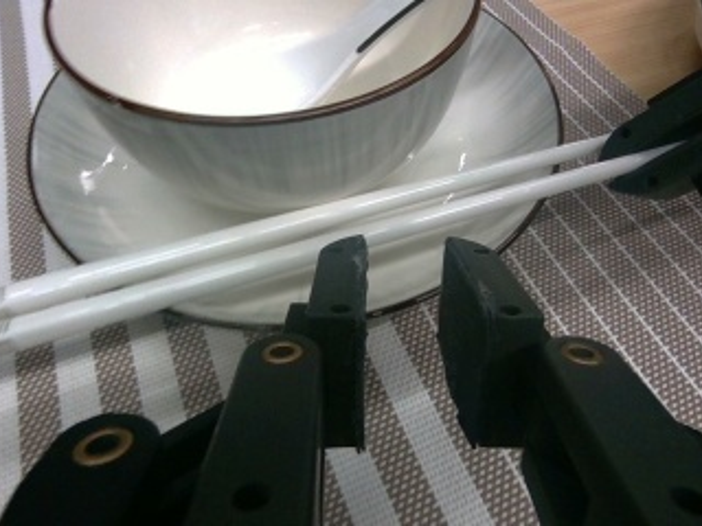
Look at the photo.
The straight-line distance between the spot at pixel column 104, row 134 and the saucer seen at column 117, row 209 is 0.03 m.
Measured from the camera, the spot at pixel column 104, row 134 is 0.17 m away.
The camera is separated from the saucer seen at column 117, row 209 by 0.16 m.
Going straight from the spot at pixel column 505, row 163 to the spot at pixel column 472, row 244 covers 0.06 m.
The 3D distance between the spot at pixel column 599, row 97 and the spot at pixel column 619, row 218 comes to 0.07 m.
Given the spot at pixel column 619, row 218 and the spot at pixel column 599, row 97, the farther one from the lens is the spot at pixel column 599, row 97.
